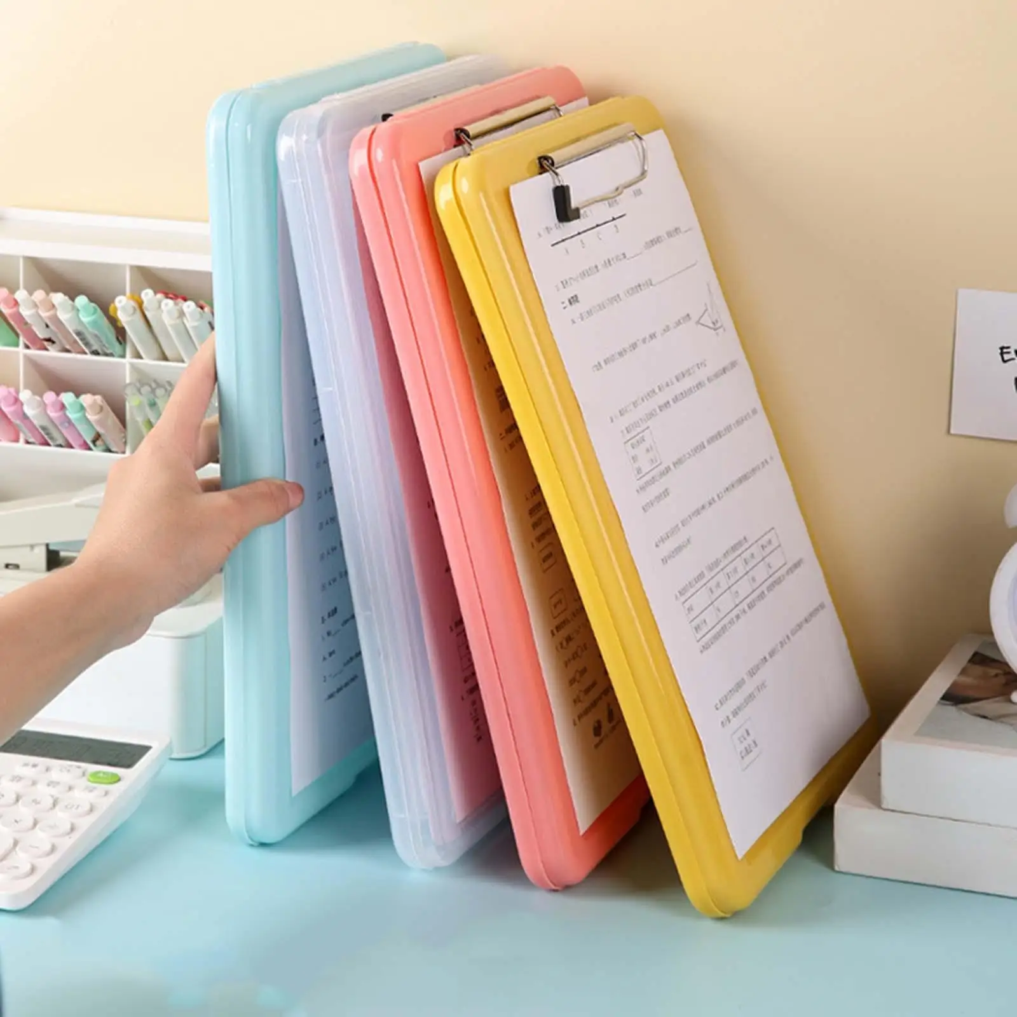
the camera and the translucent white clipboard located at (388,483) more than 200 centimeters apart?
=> No.
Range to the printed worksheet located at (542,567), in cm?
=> 94.2 centimeters.
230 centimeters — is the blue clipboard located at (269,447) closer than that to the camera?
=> Yes.
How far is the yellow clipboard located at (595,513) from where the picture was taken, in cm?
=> 89.8 centimeters.
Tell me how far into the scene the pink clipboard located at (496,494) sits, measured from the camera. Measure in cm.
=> 91.5 centimeters.
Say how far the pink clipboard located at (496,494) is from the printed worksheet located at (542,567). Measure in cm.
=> 4.4 centimeters.
